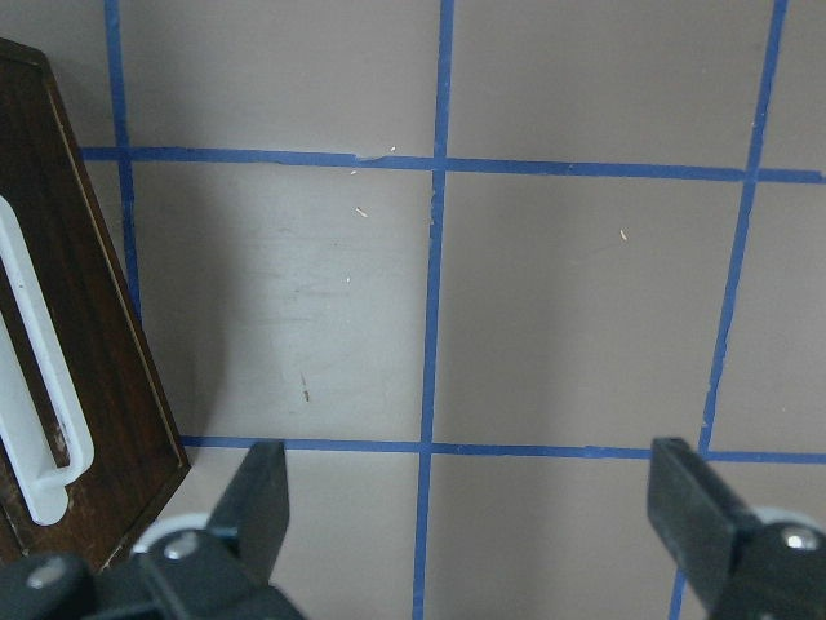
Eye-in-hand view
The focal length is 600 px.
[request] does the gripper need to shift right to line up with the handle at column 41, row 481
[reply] nope
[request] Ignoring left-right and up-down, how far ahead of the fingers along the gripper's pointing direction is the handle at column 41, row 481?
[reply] Approximately 0.146 metres.
